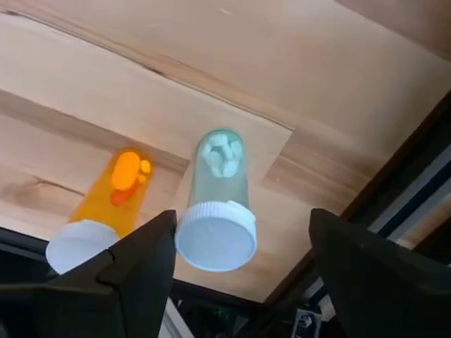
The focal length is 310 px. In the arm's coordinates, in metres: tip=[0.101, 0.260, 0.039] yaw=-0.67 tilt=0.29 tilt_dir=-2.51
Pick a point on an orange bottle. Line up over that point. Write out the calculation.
Orange bottle: pixel (105, 211)
Going straight down, the gripper lands at: (248, 220)
Error right in the image: about -0.054 m
Error up in the image: about -0.002 m
Image right, in the arm's axes = (cos(yaw), sin(yaw)) = (cos(-0.67), sin(-0.67)) = (0.784, -0.621)
Image up, in the arm's axes = (-sin(yaw), cos(yaw)) = (0.621, 0.784)
Move = error right * image right + error up * image up = -0.054 * (0.784, -0.621) + (-0.002) * (0.621, 0.784) = (-0.044, 0.032) m
New position = tip + move = (0.101, 0.260) + (-0.044, 0.032) = (0.057, 0.292) m
Length of the move = sqrt((-0.044)^2 + 0.032^2) = 0.054 m
Lined up before the move (within 0.02 m)? 0.054 >= 0.02, so no
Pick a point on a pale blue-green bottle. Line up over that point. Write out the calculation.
Pale blue-green bottle: pixel (218, 201)
Going straight down, the gripper lands at: (248, 220)
Error right in the image: about -0.010 m
Error up in the image: about 0.014 m
Image right, in the arm's axes = (cos(yaw), sin(yaw)) = (cos(-0.67), sin(-0.67)) = (0.784, -0.621)
Image up, in the arm's axes = (-sin(yaw), cos(yaw)) = (0.621, 0.784)
Move = error right * image right + error up * image up = -0.010 * (0.784, -0.621) + 0.014 * (0.621, 0.784) = (0.001, 0.017) m
New position = tip + move = (0.101, 0.260) + (0.001, 0.017) = (0.102, 0.277) m
Length of the move = sqrt(0.001^2 + 0.017^2) = 0.017 m
Lined up before the move (within 0.02 m)? 0.017 < 0.02, so yes
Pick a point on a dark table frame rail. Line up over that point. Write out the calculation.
Dark table frame rail: pixel (439, 160)
Going straight down, the gripper lands at: (248, 220)
Error right in the image: about 0.081 m
Error up in the image: about 0.007 m
Image right, in the arm's axes = (cos(yaw), sin(yaw)) = (cos(-0.67), sin(-0.67)) = (0.784, -0.621)
Image up, in the arm's axes = (-sin(yaw), cos(yaw)) = (0.621, 0.784)
Move = error right * image right + error up * image up = 0.081 * (0.784, -0.621) + 0.007 * (0.621, 0.784) = (0.068, -0.045) m
New position = tip + move = (0.101, 0.260) + (0.068, -0.045) = (0.169, 0.215) m
Length of the move = sqrt(0.068^2 + (-0.045)^2) = 0.082 m
Lined up before the move (within 0.02 m)? 0.082 >= 0.02, so no
